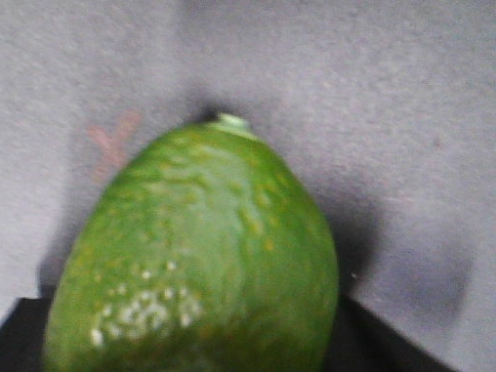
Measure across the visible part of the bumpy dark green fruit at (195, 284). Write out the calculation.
True size ≈ 5.0 cm
Endpoints: (60, 284), (337, 284)
Apparent size = 337 - 60 = 277 px
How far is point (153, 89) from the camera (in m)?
0.104
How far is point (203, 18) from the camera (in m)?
0.098
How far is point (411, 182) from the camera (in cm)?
10.8
